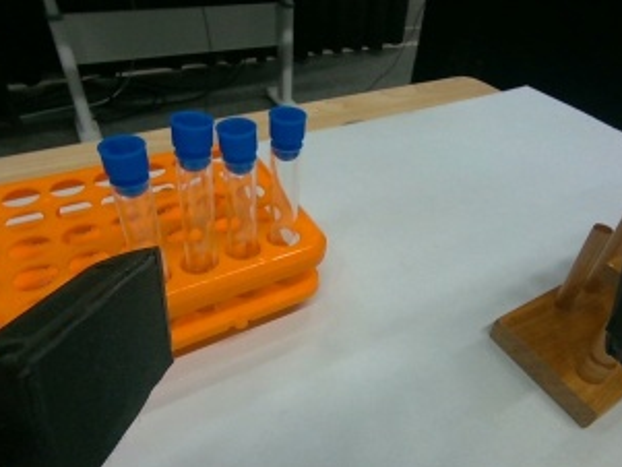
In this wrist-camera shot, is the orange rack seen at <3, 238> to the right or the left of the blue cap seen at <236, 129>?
Left.

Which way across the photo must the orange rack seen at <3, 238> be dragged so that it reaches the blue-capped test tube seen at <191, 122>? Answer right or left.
Right.

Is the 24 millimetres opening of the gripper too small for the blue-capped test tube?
No.

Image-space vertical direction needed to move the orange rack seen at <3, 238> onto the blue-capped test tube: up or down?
Up.

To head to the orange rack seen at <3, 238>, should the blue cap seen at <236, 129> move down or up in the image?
Down.

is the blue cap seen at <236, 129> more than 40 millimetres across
No.

